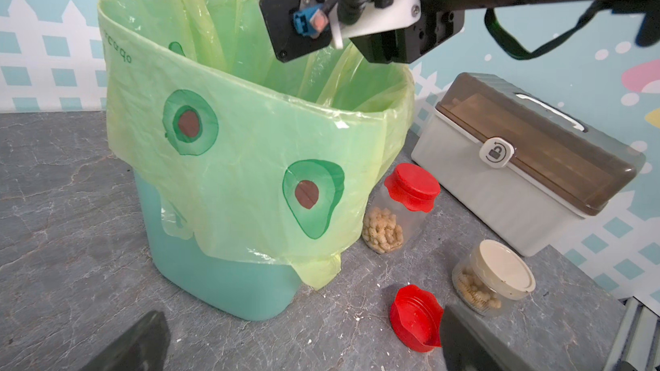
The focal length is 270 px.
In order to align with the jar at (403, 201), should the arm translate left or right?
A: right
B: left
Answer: A: right
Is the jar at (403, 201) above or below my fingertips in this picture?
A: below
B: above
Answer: B: above
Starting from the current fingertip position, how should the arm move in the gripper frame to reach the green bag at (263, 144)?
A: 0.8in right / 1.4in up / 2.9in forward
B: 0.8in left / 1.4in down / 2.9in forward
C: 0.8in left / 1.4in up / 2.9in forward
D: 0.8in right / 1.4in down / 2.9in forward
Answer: C: 0.8in left / 1.4in up / 2.9in forward
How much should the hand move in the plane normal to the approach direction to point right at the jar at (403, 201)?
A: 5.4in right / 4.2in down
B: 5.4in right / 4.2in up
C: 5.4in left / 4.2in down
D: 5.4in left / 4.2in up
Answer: A: 5.4in right / 4.2in down
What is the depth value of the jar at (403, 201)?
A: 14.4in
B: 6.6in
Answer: A: 14.4in
